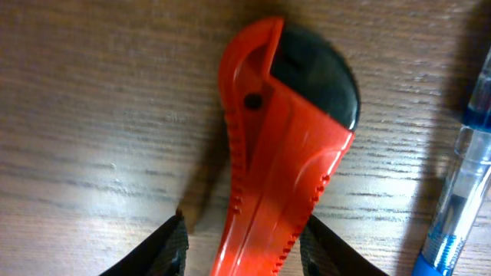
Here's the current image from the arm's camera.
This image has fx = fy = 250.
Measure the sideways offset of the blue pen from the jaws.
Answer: Right 7.0 cm.
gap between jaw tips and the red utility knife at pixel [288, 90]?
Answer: 5.8 cm.
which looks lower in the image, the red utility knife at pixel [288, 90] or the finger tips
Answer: The finger tips.
